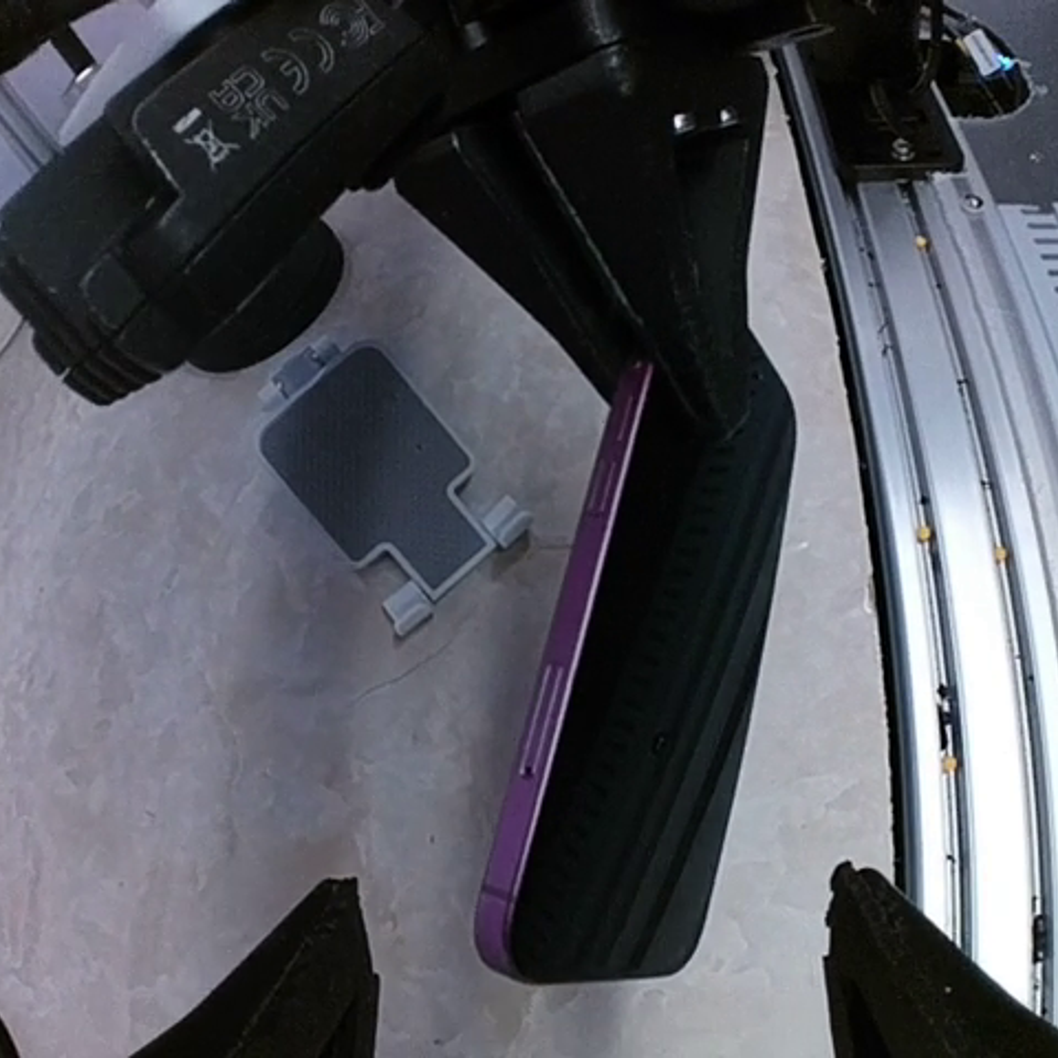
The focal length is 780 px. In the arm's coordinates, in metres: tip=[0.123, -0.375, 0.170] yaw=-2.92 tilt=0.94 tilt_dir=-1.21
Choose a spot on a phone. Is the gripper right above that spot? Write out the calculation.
Phone: pixel (609, 843)
Where the gripper would land: (637, 911)
Error right in the picture ≈ -0.002 m
Error up in the picture ≈ 0.012 m
Picture right, in the arm's axes = (cos(yaw), sin(yaw)) = (cos(-2.92), sin(-2.92)) = (-0.976, -0.220)
Picture up, in the arm's axes = (-sin(yaw), cos(yaw)) = (0.220, -0.976)
Move = error right * picture right + error up * picture up = -0.002 * (-0.976, -0.220) + 0.012 * (0.220, -0.976) = (0.005, -0.011) m
New position = tip + move = (0.123, -0.375) + (0.005, -0.011) = (0.128, -0.386) m
Length of the move = sqrt(0.005^2 + (-0.011)^2) = 0.012 m
Lined up (within 0.02 m)? 0.012 < 0.02, so yes
